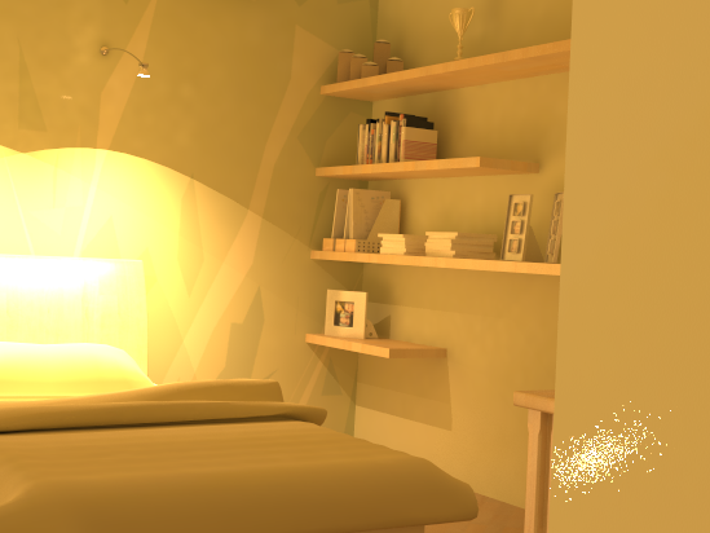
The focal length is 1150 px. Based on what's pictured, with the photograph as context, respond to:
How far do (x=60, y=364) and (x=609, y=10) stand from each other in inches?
130

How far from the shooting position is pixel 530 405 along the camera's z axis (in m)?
2.26

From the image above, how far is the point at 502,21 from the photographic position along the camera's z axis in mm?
4827

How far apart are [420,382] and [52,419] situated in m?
2.23

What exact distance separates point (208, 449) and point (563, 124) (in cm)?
205

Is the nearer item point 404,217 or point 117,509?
point 117,509

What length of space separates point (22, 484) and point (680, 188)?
6.28 ft

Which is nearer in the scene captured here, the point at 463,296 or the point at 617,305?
the point at 617,305

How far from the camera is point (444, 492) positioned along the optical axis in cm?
312

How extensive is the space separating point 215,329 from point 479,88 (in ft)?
5.36

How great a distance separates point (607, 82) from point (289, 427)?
243 centimetres

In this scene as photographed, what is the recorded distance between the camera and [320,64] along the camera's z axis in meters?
5.56

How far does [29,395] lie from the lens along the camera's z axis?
4186mm

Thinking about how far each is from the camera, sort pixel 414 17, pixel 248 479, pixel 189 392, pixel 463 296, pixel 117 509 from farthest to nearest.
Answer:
pixel 414 17 > pixel 463 296 > pixel 189 392 > pixel 248 479 > pixel 117 509

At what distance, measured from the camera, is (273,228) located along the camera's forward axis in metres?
5.47

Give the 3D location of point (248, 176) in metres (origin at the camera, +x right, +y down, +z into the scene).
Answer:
(-0.49, -0.42, 5.39)

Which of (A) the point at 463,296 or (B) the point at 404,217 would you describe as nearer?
(A) the point at 463,296

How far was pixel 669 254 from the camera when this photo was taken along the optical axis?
4.21 feet

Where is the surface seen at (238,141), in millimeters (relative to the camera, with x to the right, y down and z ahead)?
(-541, -582, 5359)

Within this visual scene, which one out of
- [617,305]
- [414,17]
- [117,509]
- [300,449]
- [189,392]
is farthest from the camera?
[414,17]

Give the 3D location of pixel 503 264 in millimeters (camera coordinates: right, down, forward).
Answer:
(557, -7, 4280)

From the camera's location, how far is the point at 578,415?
1405 millimetres

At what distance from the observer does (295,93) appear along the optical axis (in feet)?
18.0
